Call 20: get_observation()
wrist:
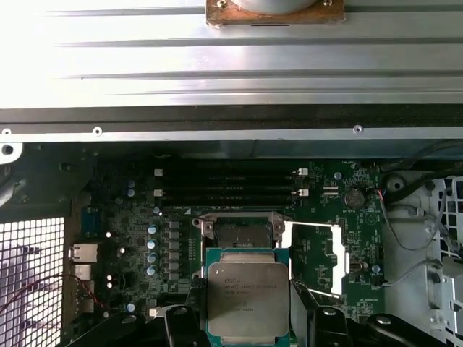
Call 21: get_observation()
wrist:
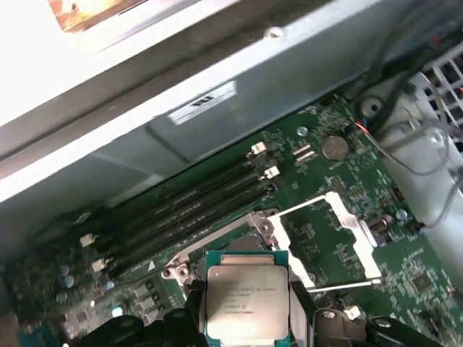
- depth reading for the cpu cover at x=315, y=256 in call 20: 290 mm
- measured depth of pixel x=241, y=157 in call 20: 294 mm
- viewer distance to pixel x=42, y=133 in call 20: 151 mm
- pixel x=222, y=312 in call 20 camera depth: 149 mm
